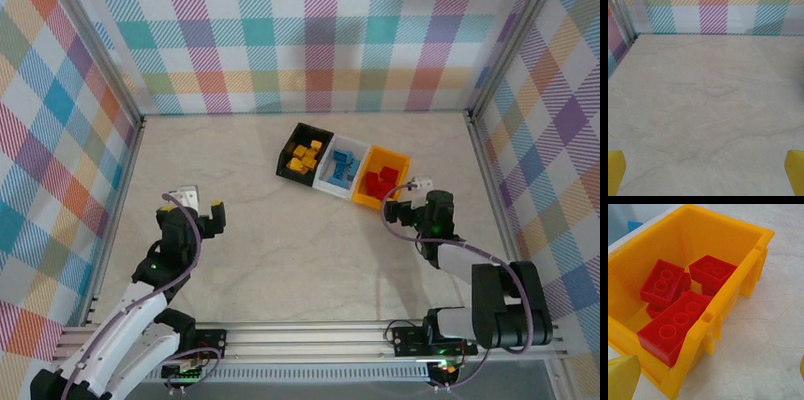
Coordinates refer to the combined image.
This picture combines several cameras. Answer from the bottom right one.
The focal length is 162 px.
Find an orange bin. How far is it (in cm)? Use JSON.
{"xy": [752, 252], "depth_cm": 15.0}
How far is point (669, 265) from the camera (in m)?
0.18
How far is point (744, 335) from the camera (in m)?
0.19
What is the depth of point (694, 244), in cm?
23.1
